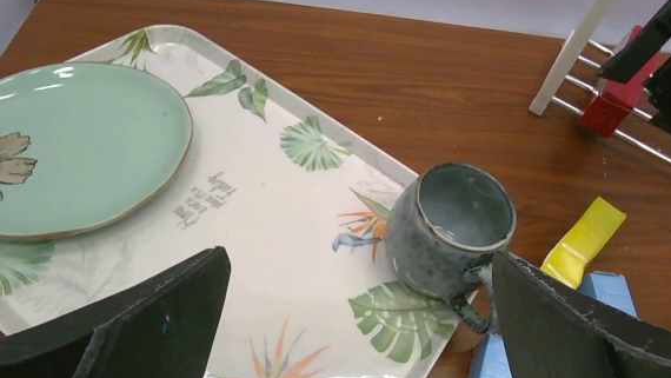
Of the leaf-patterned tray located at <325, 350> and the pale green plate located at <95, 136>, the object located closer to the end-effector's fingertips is the leaf-patterned tray.
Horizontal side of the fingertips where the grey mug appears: right
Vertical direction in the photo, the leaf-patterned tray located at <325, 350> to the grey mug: up.
